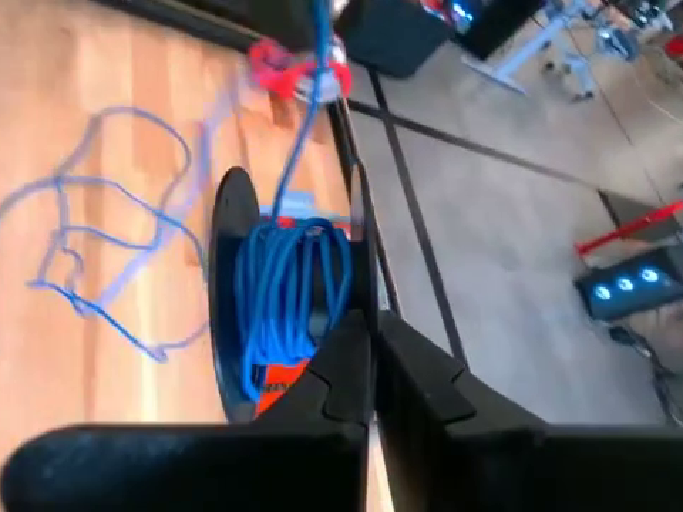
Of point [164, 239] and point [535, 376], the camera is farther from point [535, 376].
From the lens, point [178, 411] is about 1.2 feet away.
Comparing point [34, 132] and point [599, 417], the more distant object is point [599, 417].
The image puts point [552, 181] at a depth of 10.3 feet.
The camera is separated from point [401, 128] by 7.7 feet.
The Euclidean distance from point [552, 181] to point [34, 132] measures 10.7 feet.
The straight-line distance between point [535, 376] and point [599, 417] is 1.6 feet.
